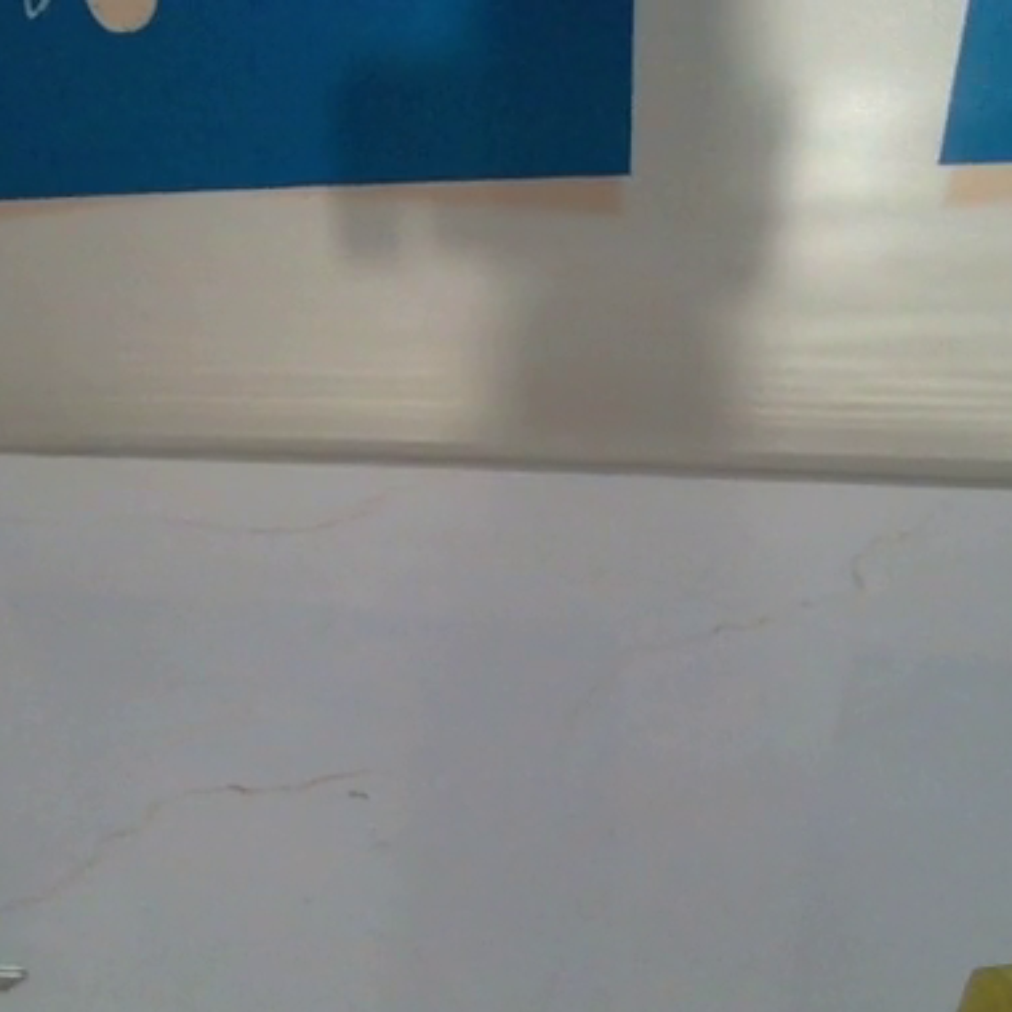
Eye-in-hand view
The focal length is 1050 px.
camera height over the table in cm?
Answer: 24.3 cm
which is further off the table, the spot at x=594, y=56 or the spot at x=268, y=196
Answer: The spot at x=594, y=56
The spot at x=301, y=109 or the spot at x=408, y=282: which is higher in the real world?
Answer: The spot at x=301, y=109
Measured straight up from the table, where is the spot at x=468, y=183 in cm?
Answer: 12.5 cm
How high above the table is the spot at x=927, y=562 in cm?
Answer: 0.0 cm
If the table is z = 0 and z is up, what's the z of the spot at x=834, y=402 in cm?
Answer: 2.1 cm
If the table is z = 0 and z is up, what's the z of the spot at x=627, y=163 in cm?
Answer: 13.0 cm
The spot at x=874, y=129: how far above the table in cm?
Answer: 13.9 cm
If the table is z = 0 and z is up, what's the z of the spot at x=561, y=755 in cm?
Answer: 0.0 cm
